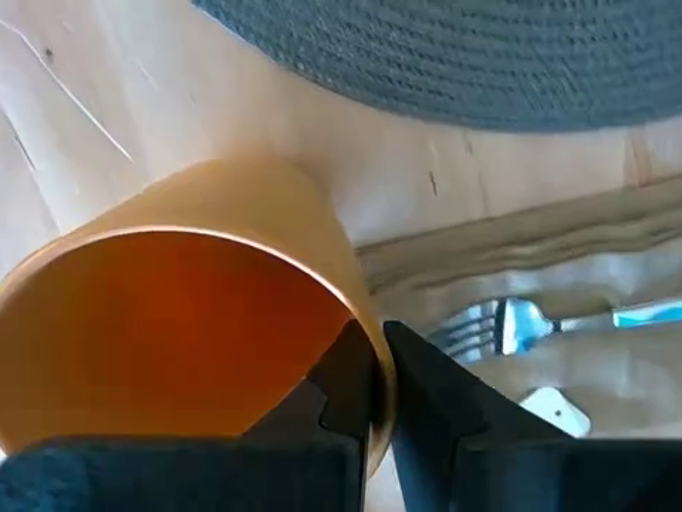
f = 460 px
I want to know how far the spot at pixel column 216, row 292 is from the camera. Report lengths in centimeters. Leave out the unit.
15.7
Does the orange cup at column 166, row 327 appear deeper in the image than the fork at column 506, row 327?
no
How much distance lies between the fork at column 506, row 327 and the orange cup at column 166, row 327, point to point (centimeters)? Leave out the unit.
13.6
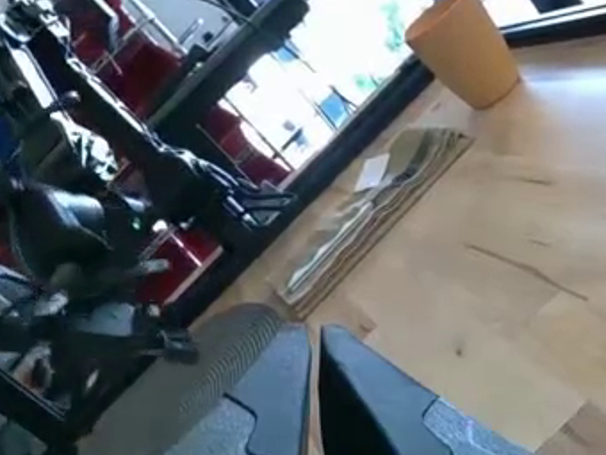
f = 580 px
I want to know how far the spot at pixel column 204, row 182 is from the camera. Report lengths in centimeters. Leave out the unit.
72.1
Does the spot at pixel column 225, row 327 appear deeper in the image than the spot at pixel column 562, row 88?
yes
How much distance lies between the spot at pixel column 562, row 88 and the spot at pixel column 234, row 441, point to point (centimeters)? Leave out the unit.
52.1
